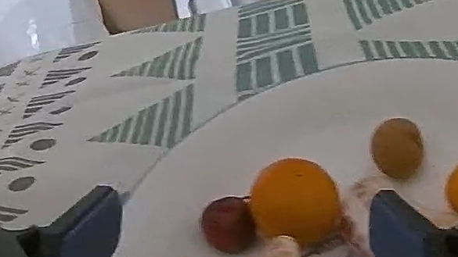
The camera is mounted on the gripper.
> In the camera's view, should the gripper head right or left to get from the brown fruit seen at column 396, row 148 to the dark red fruit seen at column 229, row 223?
left
> Does the brown fruit seen at column 396, row 148 lie within pixel columns 0 to width / 2?
no
